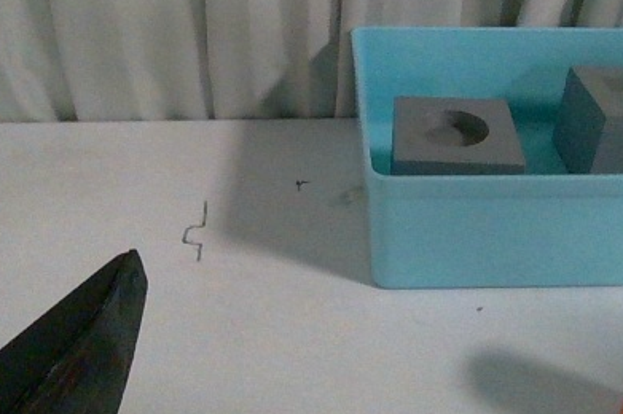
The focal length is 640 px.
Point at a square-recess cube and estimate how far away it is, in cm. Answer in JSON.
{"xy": [445, 136], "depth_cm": 47.8}
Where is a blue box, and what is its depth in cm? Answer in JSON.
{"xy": [553, 242], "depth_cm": 41.8}
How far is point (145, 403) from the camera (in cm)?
36.8
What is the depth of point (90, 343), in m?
0.081
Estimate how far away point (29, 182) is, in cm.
54.7
